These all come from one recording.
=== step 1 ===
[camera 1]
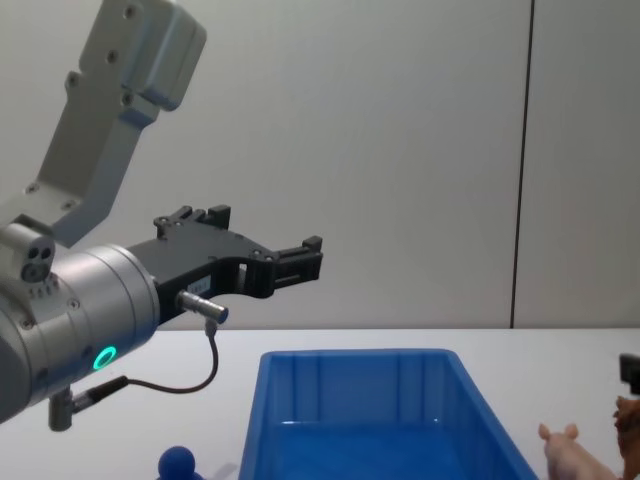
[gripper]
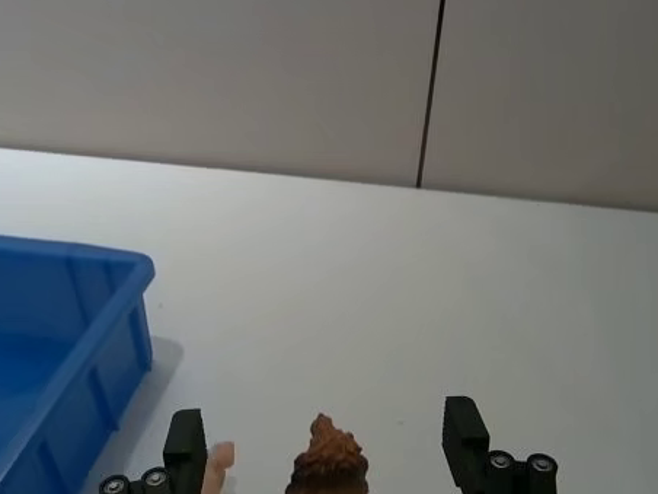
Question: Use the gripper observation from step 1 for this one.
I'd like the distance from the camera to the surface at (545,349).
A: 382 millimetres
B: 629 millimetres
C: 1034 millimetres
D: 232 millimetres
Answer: A

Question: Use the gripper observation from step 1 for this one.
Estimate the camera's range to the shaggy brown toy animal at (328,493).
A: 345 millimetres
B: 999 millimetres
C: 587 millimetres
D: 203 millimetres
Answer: D

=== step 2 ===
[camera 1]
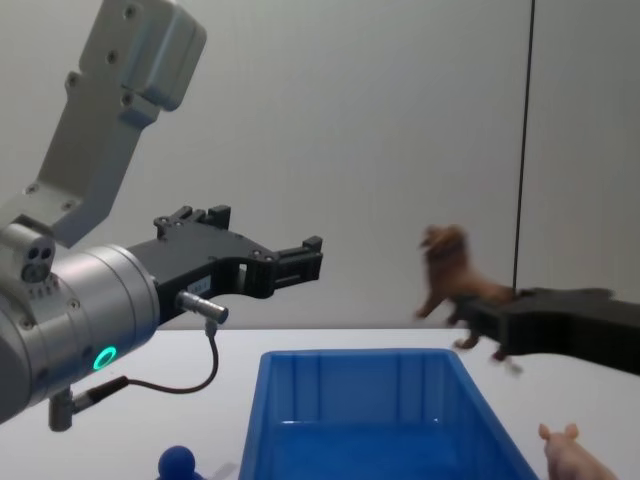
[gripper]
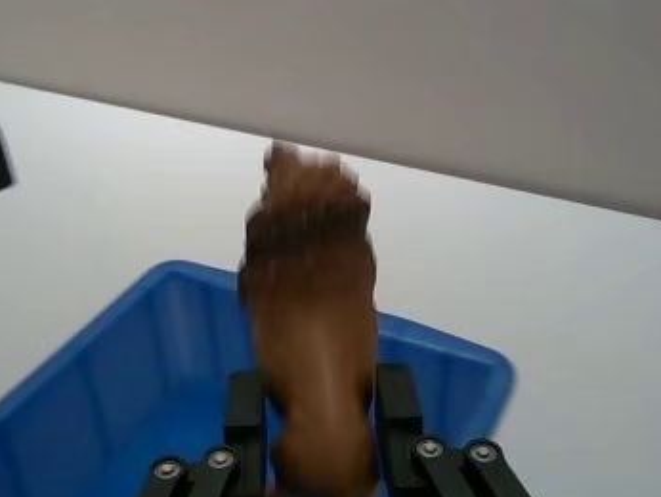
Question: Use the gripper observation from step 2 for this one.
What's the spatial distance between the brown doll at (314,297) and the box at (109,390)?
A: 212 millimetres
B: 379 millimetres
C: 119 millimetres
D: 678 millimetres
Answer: A

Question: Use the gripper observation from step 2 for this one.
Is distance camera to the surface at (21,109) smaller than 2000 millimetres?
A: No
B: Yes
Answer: B

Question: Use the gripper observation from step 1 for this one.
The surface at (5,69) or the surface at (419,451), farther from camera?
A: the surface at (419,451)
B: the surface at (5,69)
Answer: B

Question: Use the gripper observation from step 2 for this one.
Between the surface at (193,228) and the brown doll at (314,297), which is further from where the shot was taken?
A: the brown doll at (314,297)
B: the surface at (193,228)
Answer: B

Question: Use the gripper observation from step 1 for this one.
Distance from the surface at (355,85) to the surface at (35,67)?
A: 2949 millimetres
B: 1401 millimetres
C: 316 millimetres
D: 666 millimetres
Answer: C

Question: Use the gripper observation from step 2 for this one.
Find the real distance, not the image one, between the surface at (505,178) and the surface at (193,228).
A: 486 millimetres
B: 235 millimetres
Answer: B

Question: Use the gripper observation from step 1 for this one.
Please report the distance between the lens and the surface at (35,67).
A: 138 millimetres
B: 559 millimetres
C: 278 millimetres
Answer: B

